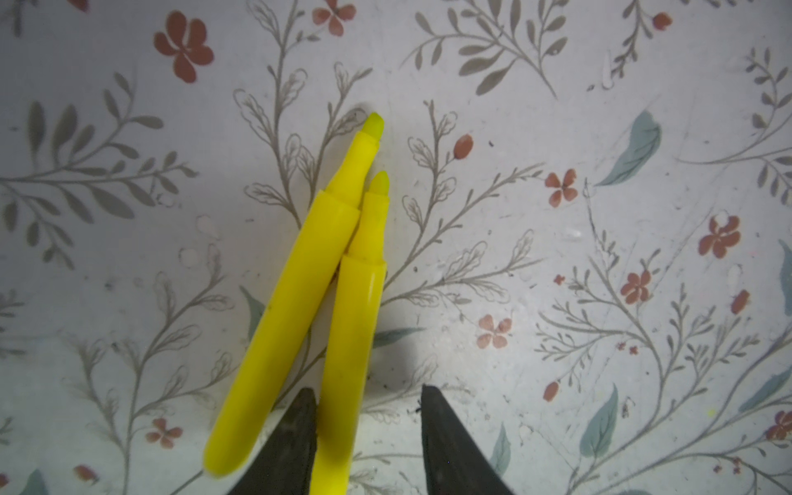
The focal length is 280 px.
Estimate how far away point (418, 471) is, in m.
0.107
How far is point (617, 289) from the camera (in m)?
0.101
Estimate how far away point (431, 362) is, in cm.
10.0
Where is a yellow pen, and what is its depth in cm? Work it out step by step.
Location: (331, 220)
Endpoints: (275, 286), (319, 306)
Size in the image = √((319 - 275)² + (306 - 286)²) = 48 px
Real size ≈ 1.4 cm
Depth = focal length × real size / size in the image = 280 × 1.4 / 48 = 8.2 cm
